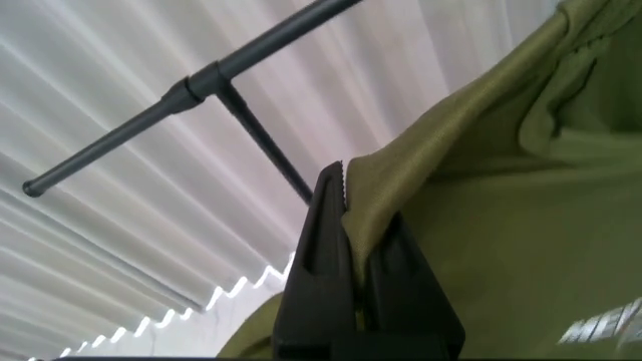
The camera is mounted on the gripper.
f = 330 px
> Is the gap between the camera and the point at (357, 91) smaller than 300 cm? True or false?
true
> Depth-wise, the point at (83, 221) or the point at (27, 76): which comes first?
the point at (27, 76)
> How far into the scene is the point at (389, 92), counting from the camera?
108.4 cm
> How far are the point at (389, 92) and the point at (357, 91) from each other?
10.8 cm
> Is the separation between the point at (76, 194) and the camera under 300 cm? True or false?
true
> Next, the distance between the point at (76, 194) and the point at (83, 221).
15.5 cm
